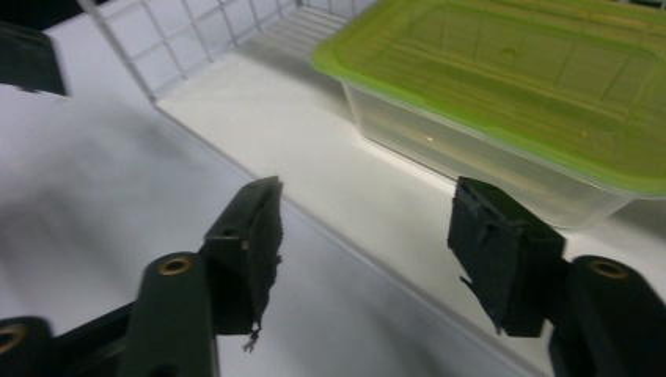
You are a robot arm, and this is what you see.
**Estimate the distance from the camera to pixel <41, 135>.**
25.2 cm

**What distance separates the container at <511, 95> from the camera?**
20.1 cm

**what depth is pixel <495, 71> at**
21.5 cm

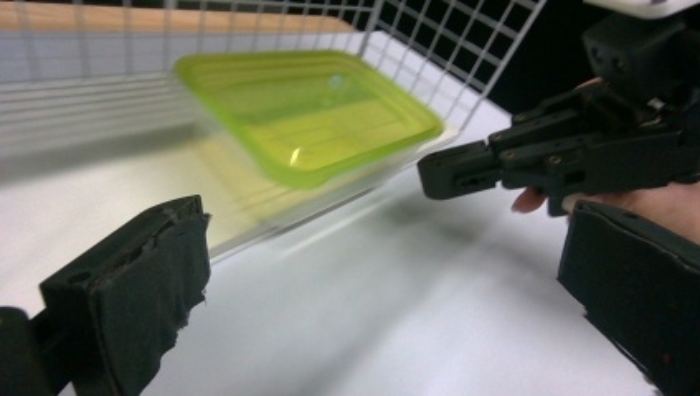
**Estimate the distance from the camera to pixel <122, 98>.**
22.9 cm

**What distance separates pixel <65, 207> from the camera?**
16.3 cm

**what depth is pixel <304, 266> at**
20.4 cm

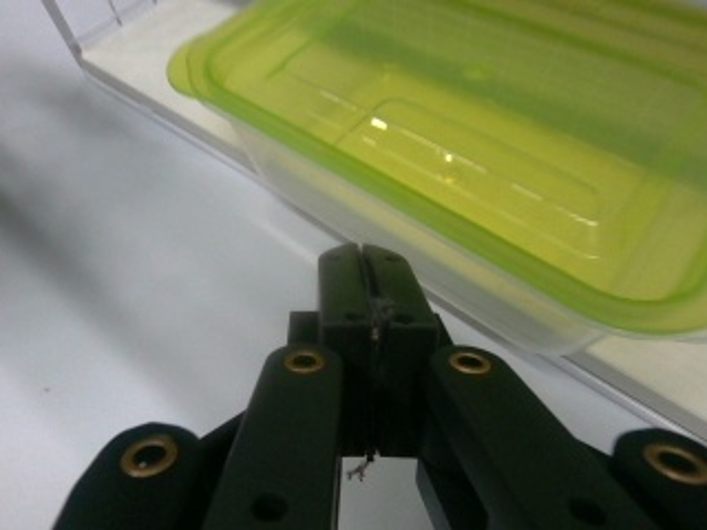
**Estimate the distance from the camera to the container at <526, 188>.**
17.6 cm

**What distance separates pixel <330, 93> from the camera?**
20.6 cm

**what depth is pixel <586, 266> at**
15.8 cm

